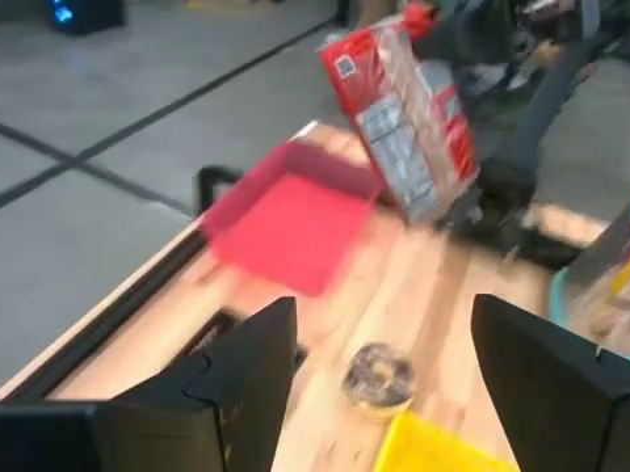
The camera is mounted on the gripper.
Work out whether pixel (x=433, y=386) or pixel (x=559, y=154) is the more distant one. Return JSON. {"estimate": "pixel (x=559, y=154)"}
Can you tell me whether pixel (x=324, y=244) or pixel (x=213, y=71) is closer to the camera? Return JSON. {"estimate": "pixel (x=324, y=244)"}
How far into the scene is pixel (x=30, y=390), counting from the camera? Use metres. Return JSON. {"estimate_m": 0.45}
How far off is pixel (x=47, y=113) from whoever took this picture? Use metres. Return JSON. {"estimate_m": 2.36}
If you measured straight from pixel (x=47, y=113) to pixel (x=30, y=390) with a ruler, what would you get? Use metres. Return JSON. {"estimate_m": 2.35}
